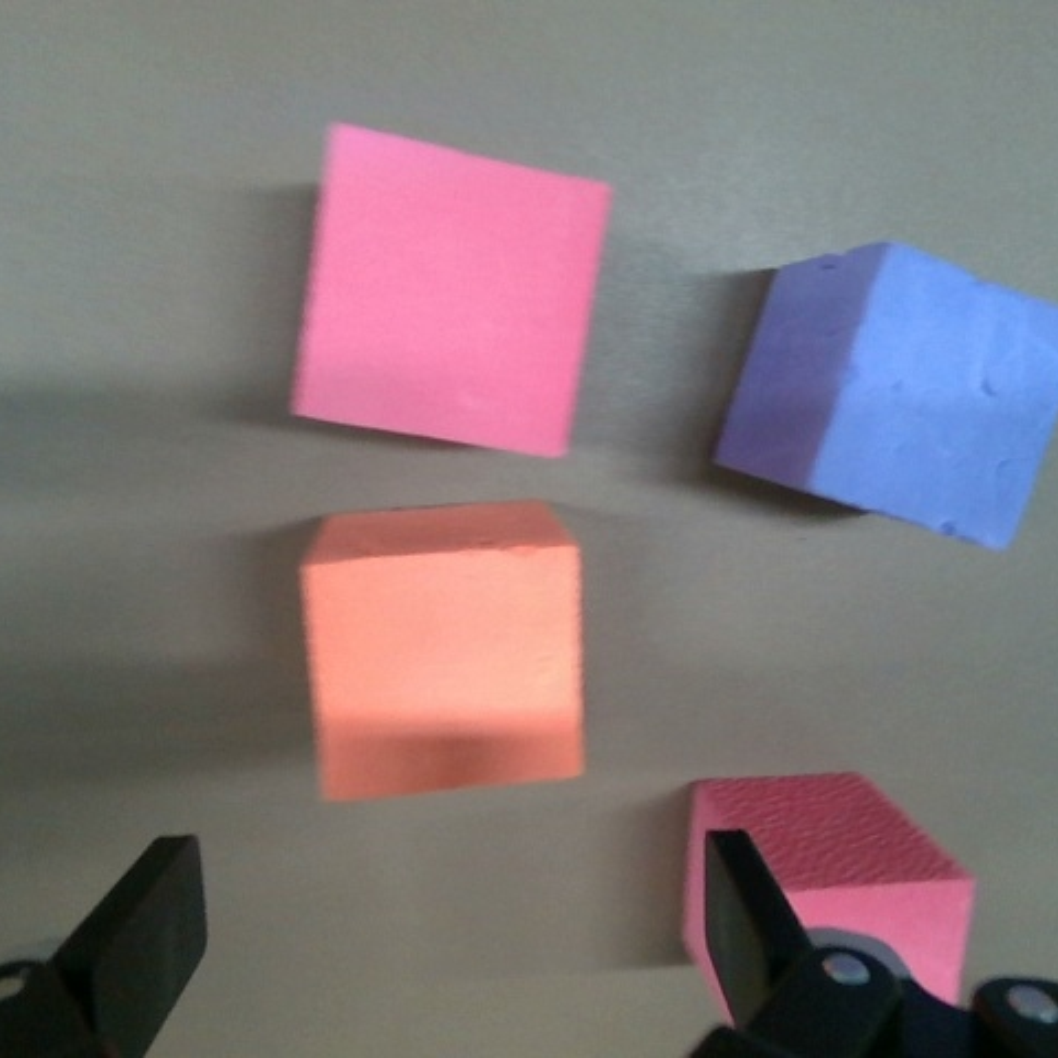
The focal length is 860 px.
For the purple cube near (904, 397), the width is 3.2 inches.
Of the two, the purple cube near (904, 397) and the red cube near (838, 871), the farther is the red cube.
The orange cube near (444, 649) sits 7.6 inches from the camera.
